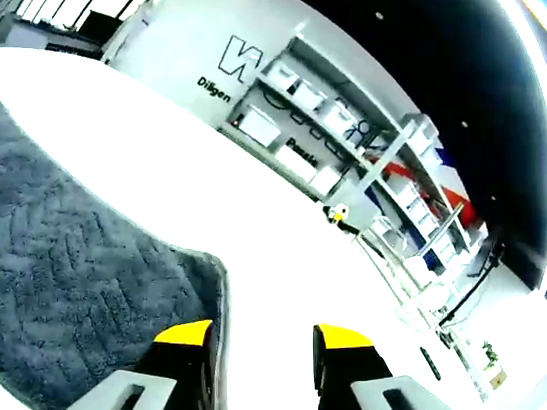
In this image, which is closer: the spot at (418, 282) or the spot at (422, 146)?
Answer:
The spot at (418, 282)
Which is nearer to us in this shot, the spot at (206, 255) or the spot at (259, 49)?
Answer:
The spot at (206, 255)
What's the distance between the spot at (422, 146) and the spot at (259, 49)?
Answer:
218 centimetres
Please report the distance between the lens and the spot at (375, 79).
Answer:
243 centimetres
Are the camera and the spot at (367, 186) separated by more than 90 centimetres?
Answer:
Yes
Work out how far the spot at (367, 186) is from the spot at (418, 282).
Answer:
184 centimetres
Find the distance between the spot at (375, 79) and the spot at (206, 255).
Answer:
314 centimetres
